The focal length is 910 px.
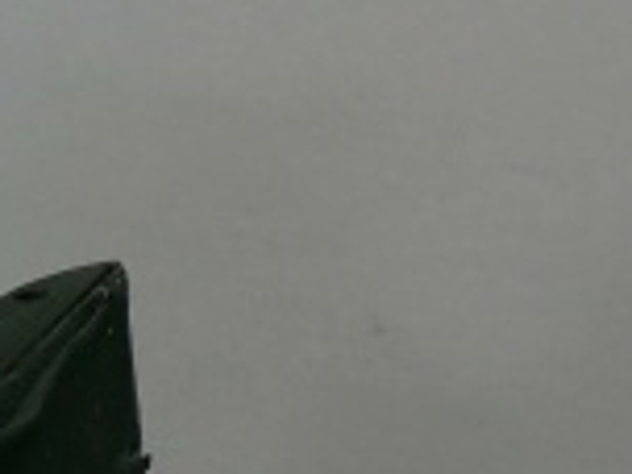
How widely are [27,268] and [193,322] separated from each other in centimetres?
2.9

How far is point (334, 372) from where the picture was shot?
14.7cm

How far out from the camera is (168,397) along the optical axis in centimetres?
14.4

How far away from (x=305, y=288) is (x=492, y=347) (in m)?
0.03

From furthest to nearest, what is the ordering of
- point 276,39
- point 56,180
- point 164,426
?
1. point 276,39
2. point 56,180
3. point 164,426

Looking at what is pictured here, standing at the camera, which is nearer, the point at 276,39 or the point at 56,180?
the point at 56,180

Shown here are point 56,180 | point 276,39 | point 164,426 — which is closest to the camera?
point 164,426

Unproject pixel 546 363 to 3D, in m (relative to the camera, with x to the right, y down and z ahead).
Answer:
(0.039, 0.022, 0.150)

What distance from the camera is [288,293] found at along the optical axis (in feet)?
0.51

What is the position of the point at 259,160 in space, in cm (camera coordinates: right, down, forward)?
(-1.0, -1.4, 17.0)

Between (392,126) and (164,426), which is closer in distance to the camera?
(164,426)

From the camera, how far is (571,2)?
0.649ft

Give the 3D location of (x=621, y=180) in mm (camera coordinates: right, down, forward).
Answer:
(60, -11, 171)

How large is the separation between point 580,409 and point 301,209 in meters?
0.06

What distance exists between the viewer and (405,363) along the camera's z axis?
0.15m

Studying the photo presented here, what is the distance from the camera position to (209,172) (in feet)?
0.55

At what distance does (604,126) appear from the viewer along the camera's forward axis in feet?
0.59

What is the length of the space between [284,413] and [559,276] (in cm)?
5.5

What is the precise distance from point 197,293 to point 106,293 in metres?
0.06

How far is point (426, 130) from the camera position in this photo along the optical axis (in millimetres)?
176

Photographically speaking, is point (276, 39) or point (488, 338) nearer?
point (488, 338)

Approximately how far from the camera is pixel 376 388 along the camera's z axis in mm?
146

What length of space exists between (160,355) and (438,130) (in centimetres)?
6.9
